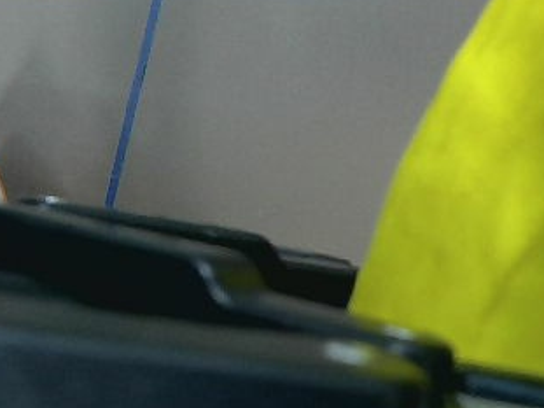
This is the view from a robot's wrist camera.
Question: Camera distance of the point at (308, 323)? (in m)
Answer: 0.081 m.

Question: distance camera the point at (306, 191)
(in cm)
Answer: 45.4 cm.

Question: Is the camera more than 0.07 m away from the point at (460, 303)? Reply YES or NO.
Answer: YES.

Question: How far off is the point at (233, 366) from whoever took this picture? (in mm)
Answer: 60 mm.

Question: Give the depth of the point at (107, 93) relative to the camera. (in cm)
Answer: 59.3 cm.

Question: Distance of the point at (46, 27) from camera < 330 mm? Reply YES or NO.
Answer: NO.

